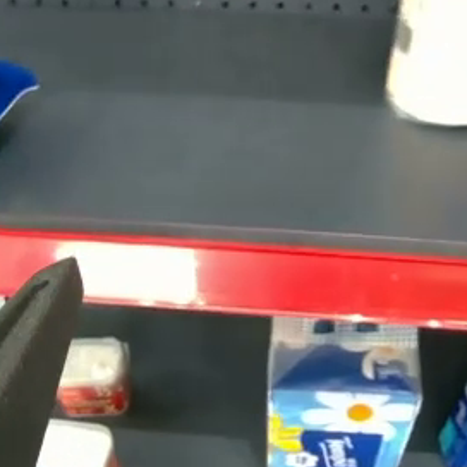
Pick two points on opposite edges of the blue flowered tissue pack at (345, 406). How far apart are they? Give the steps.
Real size ~ 13.2 cm
Endpoints: (268, 401), (415, 412)
Size in the image = sqrt((415 - 268)**2 + (412 - 401)**2) = 147 px
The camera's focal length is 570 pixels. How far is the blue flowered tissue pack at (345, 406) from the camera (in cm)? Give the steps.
Distance = focal length * real size / size in the image = 570 * 13.2 / 147 = 51.2 cm
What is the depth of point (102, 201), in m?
0.323
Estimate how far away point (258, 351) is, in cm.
77.2
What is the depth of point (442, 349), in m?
0.764
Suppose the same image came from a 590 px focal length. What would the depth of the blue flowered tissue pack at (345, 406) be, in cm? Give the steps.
Distance = focal length * real size / size in the image = 590 * 13.2 / 147 = 53.0 cm
